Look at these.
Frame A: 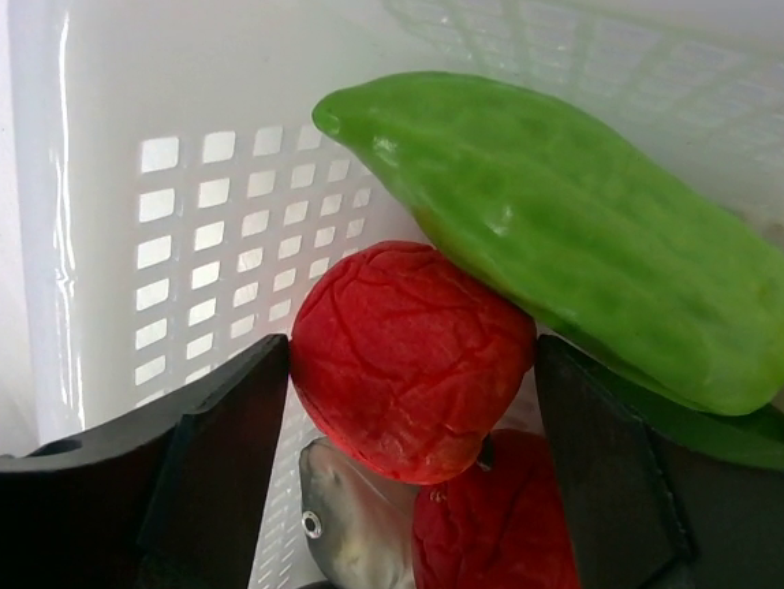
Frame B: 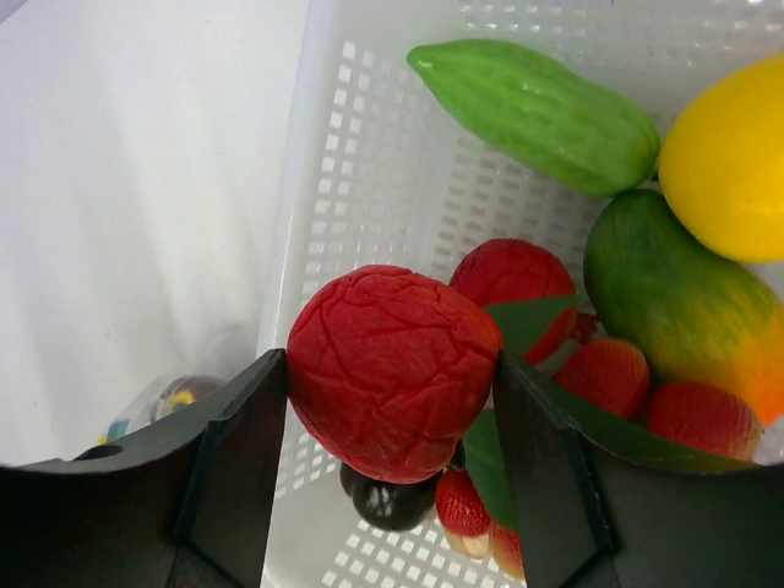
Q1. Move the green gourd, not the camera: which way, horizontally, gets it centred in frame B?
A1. left

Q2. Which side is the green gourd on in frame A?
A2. right

